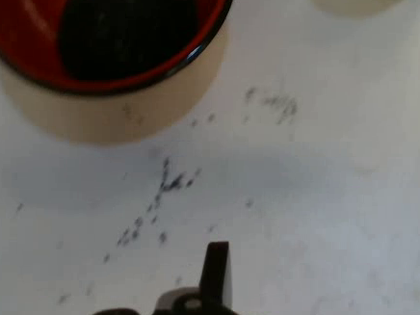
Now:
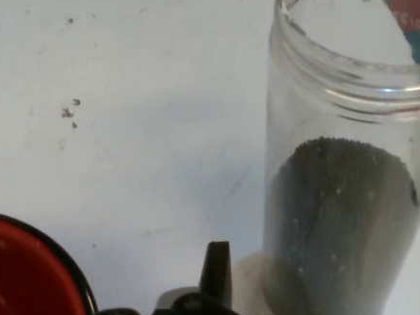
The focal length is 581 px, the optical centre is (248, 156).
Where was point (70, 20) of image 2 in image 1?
out of view
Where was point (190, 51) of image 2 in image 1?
out of view
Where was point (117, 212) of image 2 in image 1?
out of view
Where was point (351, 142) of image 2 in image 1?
out of view
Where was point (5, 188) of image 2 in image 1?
out of view
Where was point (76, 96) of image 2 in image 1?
out of view
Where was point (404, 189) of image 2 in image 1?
out of view
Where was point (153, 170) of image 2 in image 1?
out of view
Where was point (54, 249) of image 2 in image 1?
out of view
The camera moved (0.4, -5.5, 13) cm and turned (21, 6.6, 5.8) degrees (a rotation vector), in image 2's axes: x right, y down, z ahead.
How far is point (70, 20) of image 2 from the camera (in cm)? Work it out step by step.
Match in image 1: out of view, so can't triangulate
Depth ≈ 43.7 cm
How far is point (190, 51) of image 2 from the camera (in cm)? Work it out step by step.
Match in image 1: out of view, so can't triangulate
Depth ≈ 41.6 cm
